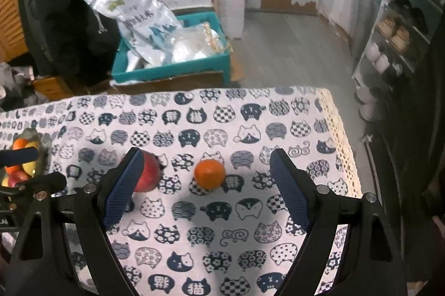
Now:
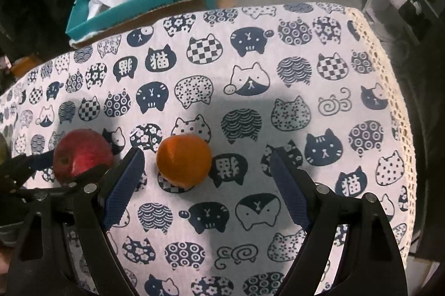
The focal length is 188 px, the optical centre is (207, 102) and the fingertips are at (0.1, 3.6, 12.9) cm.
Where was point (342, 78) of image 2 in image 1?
[305, 135]
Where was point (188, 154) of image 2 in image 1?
[212, 171]
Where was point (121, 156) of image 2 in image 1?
[163, 171]
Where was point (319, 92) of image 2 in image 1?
[289, 143]
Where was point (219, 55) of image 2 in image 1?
[232, 119]
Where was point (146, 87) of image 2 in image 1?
[186, 131]
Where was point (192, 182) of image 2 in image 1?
[211, 189]
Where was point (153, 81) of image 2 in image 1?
[190, 129]
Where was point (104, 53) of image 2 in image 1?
[156, 103]
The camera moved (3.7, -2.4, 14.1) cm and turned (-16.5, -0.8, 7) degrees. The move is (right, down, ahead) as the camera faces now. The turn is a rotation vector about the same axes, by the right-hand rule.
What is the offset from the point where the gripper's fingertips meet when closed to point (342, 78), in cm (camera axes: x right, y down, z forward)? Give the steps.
In image 1: (305, 135)
Lens distortion: too large to triangulate
Depth by eye ≈ 16.8 cm
Right of the camera ≈ 15.0 cm
Down from the camera ≈ -2.6 cm
Offset = (right, down, depth) − fingertips = (15.0, -2.6, 16.8) − (0.1, 3.6, 12.9) = (14.9, -6.2, 3.9) cm
Is that point where the fingertips would close? no
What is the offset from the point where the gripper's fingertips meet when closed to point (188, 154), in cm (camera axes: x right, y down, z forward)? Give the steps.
In image 1: (212, 171)
Lens distortion: too large to triangulate
Depth by eye ≈ 14.4 cm
Right of the camera = (x − centre x) × depth / focal length = (188 − 207) × 14.4 / 188 = -1.5 cm
Down from the camera = (y − centre y) × depth / focal length = (154 − 102) × 14.4 / 188 = 4.0 cm
Offset = (right, down, depth) − fingertips = (-1.5, 4.0, 14.4) − (0.1, 3.6, 12.9) = (-1.6, 0.4, 1.5) cm
Is that point where the fingertips would close? maybe
